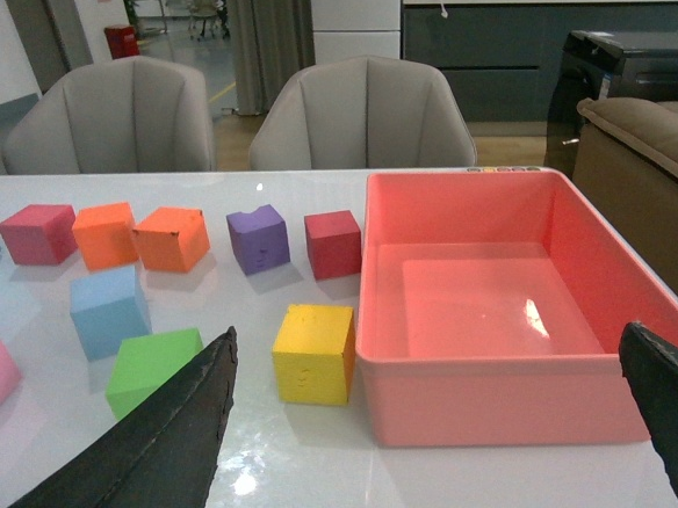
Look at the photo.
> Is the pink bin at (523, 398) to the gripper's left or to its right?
Easy: right.
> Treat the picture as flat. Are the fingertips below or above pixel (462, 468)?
The fingertips appear above pixel (462, 468) in the picture.
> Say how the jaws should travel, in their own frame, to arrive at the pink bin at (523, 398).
You'd move 3.9 in right, 7.7 in down and 5.9 in forward.
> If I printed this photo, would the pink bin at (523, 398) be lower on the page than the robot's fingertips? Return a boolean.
True.
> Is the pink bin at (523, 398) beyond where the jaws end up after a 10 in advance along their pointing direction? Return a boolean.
false
